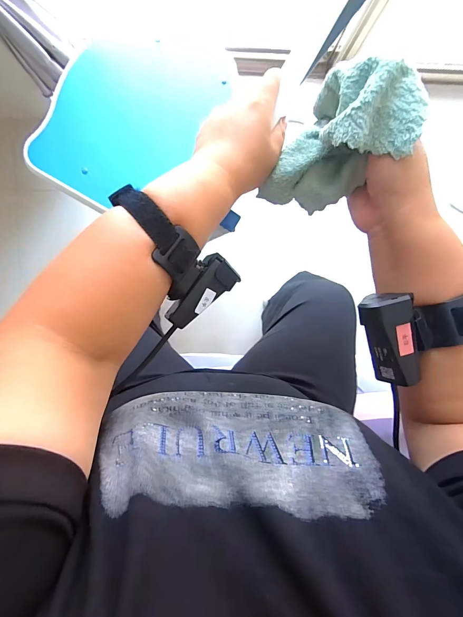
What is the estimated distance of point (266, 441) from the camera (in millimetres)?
238

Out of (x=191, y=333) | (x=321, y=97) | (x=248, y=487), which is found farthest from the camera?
(x=191, y=333)

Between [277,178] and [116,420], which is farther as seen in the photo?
[277,178]

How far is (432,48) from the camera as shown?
4.638ft

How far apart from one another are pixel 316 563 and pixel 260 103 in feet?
1.115

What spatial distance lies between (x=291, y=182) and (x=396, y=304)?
0.495 feet

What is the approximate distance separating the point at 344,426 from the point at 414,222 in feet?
0.564

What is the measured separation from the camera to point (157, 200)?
22.8 centimetres

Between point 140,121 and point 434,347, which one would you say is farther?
point 140,121

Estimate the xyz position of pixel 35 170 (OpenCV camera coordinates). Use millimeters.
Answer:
(-389, -274, 605)

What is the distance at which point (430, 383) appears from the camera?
0.825 ft

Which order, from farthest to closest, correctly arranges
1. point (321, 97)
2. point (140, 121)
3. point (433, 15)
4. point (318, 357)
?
point (433, 15) > point (140, 121) > point (318, 357) > point (321, 97)

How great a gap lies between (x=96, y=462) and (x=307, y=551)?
0.468 ft

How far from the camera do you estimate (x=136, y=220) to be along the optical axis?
0.222 m

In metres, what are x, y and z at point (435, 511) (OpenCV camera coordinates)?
(0.131, 0.131, 0.196)

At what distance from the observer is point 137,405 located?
0.257 metres

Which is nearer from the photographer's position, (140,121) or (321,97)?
(321,97)

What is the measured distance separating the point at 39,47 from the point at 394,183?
853mm

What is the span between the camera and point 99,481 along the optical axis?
193 millimetres

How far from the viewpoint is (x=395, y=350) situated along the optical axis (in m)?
0.235

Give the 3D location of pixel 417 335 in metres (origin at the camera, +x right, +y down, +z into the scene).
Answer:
(0.146, 0.021, 0.241)

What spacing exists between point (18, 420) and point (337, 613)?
0.189 metres

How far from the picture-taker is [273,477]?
0.703ft
